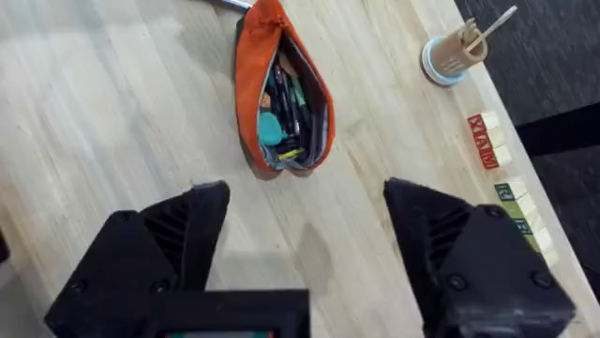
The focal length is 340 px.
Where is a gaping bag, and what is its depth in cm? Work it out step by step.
Location: (282, 94)
Edge pixels: (235, 92), (323, 81)
Size in pixels = √((323 − 235)² + (92 − 81)²) = 89 px
Real size ≈ 10.7 cm
Distance from the camera = focal length × real size ÷ size in pixels = 340 × 10.7 ÷ 89 = 40.9 cm
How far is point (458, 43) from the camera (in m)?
0.494
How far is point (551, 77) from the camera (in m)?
1.889
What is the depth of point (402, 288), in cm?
49.2
